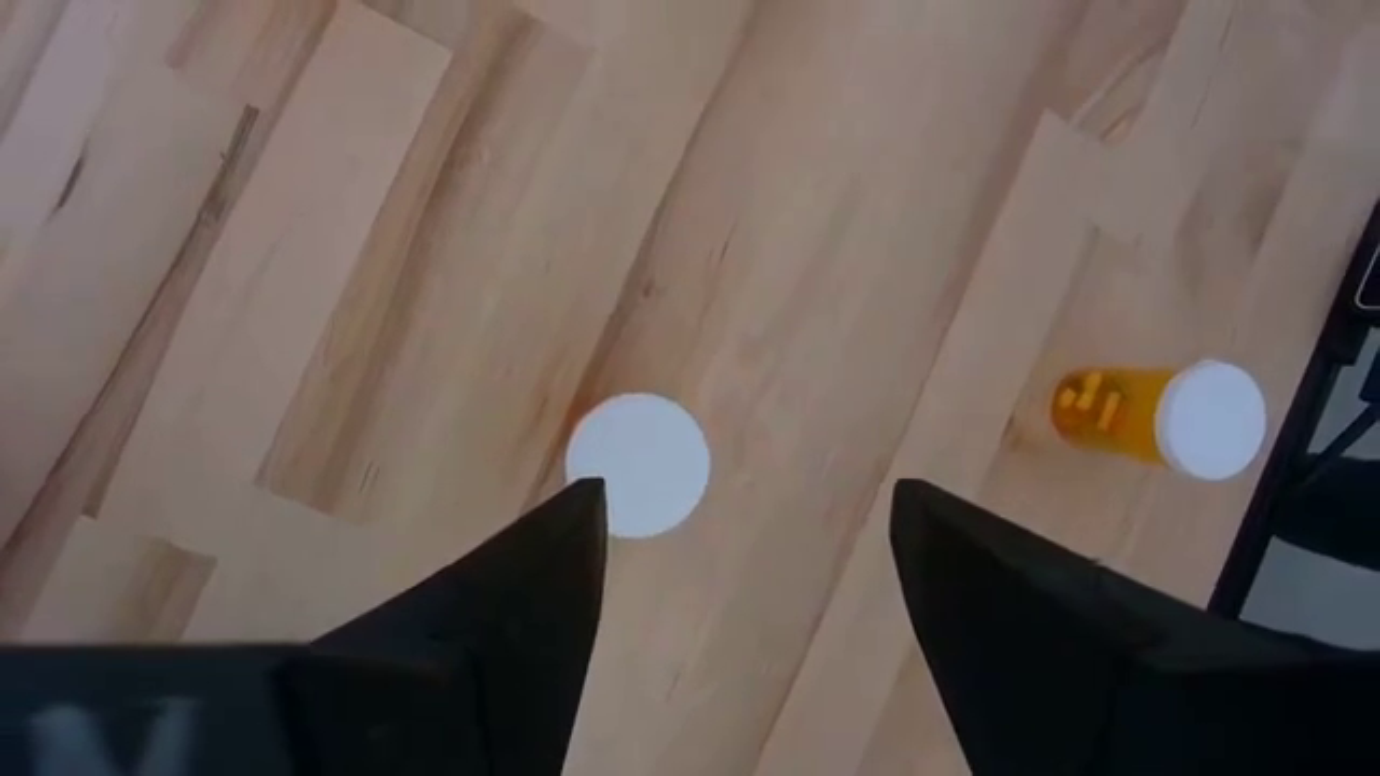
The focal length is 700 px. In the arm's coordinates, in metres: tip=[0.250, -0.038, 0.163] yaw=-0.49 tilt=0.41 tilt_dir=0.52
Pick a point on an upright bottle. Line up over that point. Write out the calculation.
Upright bottle: at (641, 462)
Where the gripper would land: (650, 455)
Offset right in the image ≈ -0.002 m
Offset up in the image ≈ -0.002 m
Image right, in the arm's axes = (cos(yaw), sin(yaw)) = (cos(-0.49), sin(-0.49)) = (0.882, -0.471)
Image up, in the arm's axes = (-sin(yaw), cos(yaw)) = (0.471, 0.882)
Move = offset right × image right + offset up × image up = -0.002 × (0.882, -0.471) + (-0.002) × (0.471, 0.882) = (-0.003, -0.001) m
New position = tip + move = (0.250, -0.038) + (-0.003, -0.001) = (0.247, -0.039) m
Distance to move = √((-0.003)² + (-0.001)²) = 0.003 m
Lined up already (within 0.02 m)? 0.003 < 0.02, so yes
